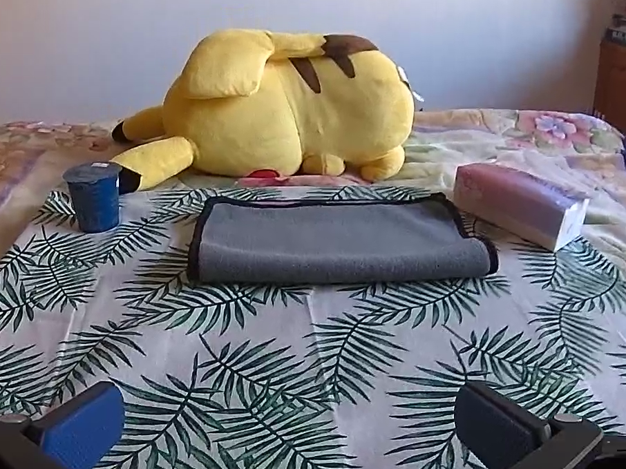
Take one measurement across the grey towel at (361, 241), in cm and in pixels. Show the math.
Real size ≈ 27.1 cm
Opposite edges: (191, 243), (485, 240)
Apparent size = √((485 - 191)² + (243 - 240)²) = 294 px
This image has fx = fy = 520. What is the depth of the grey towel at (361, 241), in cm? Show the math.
Distance = focal length × real size / apparent size = 520 × 27.1 / 294 = 47.9 cm
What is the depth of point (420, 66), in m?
1.628
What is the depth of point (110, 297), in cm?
42.3
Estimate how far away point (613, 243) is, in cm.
58.0
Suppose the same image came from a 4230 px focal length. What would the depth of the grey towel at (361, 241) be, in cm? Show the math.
Distance = focal length × real size / apparent size = 4230 × 27.1 / 294 = 389.9 cm
